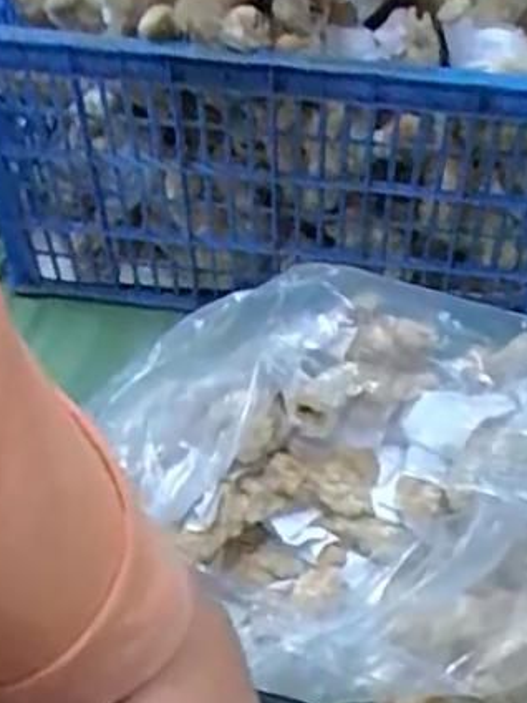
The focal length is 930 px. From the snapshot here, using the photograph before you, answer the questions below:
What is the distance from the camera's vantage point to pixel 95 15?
1152 millimetres

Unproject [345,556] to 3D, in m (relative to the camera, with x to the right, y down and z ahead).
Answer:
(0.088, 0.219, 0.980)

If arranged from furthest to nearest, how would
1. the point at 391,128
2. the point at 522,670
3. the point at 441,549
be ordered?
the point at 391,128
the point at 441,549
the point at 522,670

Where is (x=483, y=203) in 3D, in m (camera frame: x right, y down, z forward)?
(0.287, -0.194, 1.204)

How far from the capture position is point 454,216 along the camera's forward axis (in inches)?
48.27

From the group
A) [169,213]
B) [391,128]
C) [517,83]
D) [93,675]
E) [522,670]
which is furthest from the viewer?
[169,213]

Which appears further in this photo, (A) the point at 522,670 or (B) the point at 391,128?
(B) the point at 391,128

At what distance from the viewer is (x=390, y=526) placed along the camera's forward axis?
0.952m

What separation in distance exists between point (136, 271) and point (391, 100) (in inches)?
19.04

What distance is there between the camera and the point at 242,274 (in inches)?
52.38

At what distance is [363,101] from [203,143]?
0.743 feet

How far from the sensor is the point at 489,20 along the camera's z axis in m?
1.154

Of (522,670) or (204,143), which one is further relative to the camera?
(204,143)

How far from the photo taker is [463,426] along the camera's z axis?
91.8 cm

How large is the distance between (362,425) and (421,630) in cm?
25.2

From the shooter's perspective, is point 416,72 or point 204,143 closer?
point 416,72

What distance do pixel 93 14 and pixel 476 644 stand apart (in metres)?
0.846

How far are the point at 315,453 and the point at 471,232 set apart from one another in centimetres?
40.5

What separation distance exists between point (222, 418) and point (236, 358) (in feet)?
0.238

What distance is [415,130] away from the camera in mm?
1126

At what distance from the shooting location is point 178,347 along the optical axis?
1031mm

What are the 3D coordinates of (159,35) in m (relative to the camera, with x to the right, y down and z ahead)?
(-0.115, -0.354, 1.073)

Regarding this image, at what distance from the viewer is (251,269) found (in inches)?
52.18
